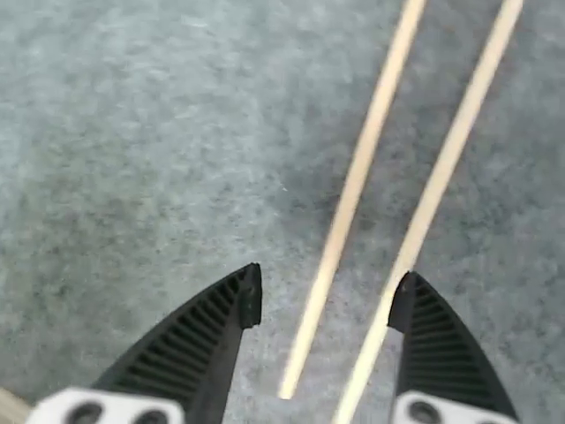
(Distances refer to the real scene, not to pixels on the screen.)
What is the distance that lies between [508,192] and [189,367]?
111 mm

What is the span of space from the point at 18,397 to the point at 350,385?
0.471 feet

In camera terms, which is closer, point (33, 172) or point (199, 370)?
point (199, 370)

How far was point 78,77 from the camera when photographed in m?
0.163

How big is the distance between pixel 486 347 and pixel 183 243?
0.114 metres

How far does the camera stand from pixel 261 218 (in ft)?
0.479

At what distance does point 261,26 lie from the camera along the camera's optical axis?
146 mm

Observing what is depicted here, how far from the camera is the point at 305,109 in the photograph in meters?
0.143

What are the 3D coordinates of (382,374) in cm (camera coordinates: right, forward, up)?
(3.2, 14.1, -5.7)

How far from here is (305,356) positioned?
14.6 cm

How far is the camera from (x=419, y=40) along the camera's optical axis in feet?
0.445

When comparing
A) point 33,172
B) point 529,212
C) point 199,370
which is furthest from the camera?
point 33,172

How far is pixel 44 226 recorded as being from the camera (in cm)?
16.6

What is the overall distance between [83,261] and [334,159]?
0.109 meters

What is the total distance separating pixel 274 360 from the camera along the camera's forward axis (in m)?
0.148

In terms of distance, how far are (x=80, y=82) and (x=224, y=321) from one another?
12.1cm

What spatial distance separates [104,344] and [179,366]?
0.091m

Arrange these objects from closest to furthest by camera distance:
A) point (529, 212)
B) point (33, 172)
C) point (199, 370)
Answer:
1. point (199, 370)
2. point (529, 212)
3. point (33, 172)

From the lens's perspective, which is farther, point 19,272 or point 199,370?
point 19,272

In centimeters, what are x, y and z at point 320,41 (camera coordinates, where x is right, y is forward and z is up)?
(1.1, 14.2, 6.1)

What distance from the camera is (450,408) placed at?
0.073 m

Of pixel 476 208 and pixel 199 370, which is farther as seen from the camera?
pixel 476 208

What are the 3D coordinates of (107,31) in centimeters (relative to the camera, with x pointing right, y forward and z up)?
(-7.3, 16.0, 7.3)
